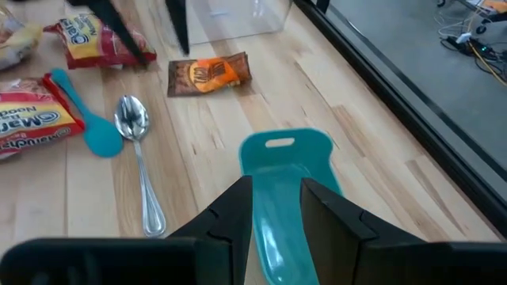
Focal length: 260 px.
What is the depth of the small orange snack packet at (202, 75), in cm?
38.5
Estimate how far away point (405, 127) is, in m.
0.391
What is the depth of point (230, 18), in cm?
43.2
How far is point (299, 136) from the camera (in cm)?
28.5
